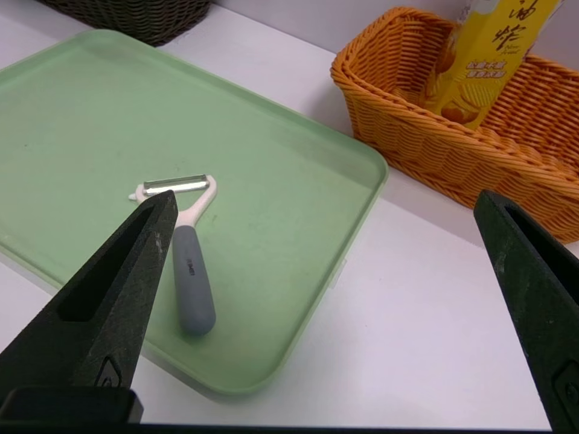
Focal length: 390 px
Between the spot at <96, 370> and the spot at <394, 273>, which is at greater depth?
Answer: spot at <394, 273>
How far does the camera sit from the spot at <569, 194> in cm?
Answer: 28.2
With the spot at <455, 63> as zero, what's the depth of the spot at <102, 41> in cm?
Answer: 11.9
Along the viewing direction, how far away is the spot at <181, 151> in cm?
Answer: 36.4
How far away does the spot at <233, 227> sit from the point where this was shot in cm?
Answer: 31.9
